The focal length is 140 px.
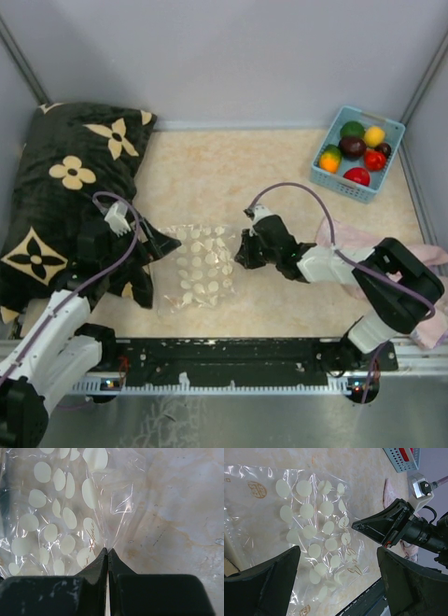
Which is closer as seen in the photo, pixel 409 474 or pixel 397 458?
pixel 397 458

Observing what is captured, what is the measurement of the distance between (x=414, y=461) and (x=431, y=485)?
0.351 m

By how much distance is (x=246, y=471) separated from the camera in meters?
0.197

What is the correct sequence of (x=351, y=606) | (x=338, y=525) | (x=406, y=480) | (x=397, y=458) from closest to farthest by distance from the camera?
(x=338, y=525)
(x=351, y=606)
(x=397, y=458)
(x=406, y=480)

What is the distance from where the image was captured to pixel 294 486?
25.2 centimetres

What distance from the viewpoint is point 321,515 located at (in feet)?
0.968

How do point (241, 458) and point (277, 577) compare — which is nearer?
point (277, 577)

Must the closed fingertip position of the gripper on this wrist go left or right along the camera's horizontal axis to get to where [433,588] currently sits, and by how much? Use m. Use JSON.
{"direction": "right", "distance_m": 0.042}

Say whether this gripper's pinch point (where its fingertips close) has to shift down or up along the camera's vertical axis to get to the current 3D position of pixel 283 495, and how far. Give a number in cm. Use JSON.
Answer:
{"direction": "up", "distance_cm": 8.3}

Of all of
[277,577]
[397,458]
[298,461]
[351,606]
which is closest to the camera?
[277,577]

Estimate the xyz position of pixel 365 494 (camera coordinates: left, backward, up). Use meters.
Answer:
(-0.087, -0.422, 0.117)

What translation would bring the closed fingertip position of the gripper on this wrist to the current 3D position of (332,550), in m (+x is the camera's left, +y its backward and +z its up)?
(0.013, -0.168, -0.024)

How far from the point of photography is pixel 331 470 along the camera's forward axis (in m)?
0.320

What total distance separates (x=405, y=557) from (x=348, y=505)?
0.471 m

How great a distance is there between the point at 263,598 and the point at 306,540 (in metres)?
0.192

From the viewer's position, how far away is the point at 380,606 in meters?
0.466

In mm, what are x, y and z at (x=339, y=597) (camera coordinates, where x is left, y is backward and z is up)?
(-4, -330, -158)

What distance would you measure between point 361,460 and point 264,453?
0.284 meters

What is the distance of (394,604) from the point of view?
0.338ft

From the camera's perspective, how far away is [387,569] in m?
0.119

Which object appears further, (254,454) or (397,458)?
(397,458)

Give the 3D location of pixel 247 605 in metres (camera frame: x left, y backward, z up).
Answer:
(0.045, -0.067, -0.036)

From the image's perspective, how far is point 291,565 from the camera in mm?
122

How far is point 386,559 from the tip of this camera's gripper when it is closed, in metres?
0.051

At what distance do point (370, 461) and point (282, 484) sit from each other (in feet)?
1.078

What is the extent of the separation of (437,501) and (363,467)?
1.644ft

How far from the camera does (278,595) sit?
9.8 centimetres
